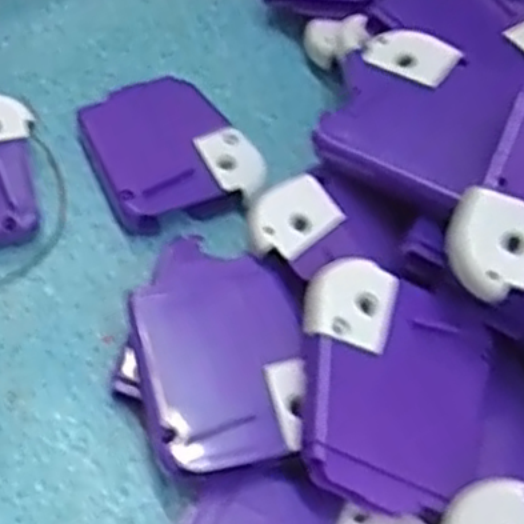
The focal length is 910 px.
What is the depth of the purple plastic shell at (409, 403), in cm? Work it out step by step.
Endpoints: (373, 262), (373, 508)
Real span ≈ 6.4 cm
Apparent span = 508 - 262 = 246 px
Depth = focal length · real span / apparent span = 910 · 6.4 / 246 = 23.7 cm
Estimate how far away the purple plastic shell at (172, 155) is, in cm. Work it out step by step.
Endpoints: (106, 200), (257, 148)
Real span ≈ 5.5 cm
Apparent span = √((257 - 106)² + (200 - 148)²) = 160 px
Depth = focal length · real span / apparent span = 910 · 5.5 / 160 = 31.3 cm
